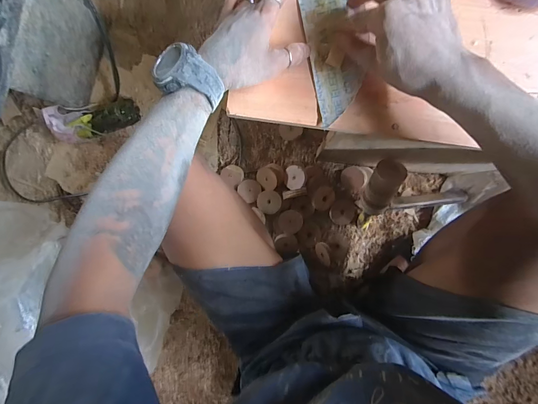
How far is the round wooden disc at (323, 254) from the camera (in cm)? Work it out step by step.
Endpoints: (322, 241), (324, 265)
Real size: about 5.2 cm
Size in the image = sqrt((324 - 322)^2 + (265 - 241)^2) = 24 px
Focal length: about 300 px
Distance = focal length * real size / size in the image = 300 * 5.2 / 24 = 65.0 cm
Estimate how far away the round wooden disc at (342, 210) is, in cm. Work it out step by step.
Endpoints: (329, 212), (356, 212)
Real size: about 5.8 cm
Size in the image = 356 - 329 = 27 px
Distance = focal length * real size / size in the image = 300 * 5.8 / 27 = 64.4 cm
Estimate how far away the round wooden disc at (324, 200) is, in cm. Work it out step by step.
Endpoints: (323, 185), (323, 211)
Real size: about 5.5 cm
Size in the image = 211 - 185 = 26 px
Distance = focal length * real size / size in the image = 300 * 5.5 / 26 = 63.5 cm
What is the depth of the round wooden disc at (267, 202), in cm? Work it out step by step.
Endpoints: (256, 202), (282, 202)
Real size: about 5.4 cm
Size in the image = 282 - 256 = 26 px
Distance = focal length * real size / size in the image = 300 * 5.4 / 26 = 62.3 cm
